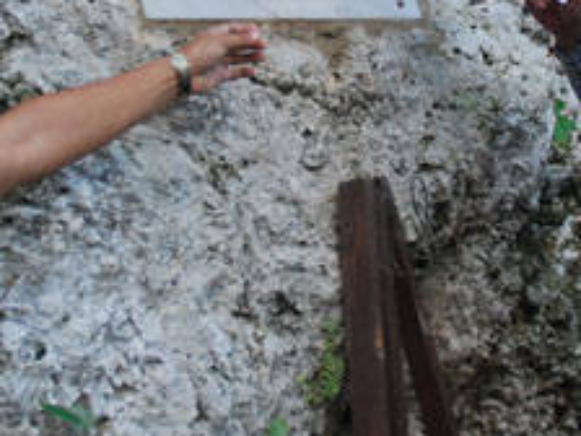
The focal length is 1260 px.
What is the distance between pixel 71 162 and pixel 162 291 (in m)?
0.35

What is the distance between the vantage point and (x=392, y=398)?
2.67 m

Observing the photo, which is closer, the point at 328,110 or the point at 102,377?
the point at 102,377

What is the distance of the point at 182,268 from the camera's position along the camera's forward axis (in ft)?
8.28

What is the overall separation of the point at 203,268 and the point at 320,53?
63 cm

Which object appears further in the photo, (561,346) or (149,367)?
(561,346)

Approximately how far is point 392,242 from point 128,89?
761 mm

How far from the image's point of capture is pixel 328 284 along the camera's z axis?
2747 millimetres

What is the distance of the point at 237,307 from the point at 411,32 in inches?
35.2

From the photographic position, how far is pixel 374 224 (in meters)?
2.72

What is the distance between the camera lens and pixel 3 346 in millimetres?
2267

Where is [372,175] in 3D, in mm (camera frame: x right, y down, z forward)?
(189, -99, 2901)

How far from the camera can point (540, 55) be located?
335 cm

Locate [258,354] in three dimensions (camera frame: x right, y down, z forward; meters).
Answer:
(-0.06, 0.28, 2.61)

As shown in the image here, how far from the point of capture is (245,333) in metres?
2.60

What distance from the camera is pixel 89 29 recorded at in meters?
2.55

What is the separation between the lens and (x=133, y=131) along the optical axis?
8.35 ft

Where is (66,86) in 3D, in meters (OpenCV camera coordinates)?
(-0.44, -0.26, 2.48)

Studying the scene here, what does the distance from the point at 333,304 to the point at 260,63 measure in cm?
55

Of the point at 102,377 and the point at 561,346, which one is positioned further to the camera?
the point at 561,346

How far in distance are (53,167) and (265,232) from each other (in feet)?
2.00
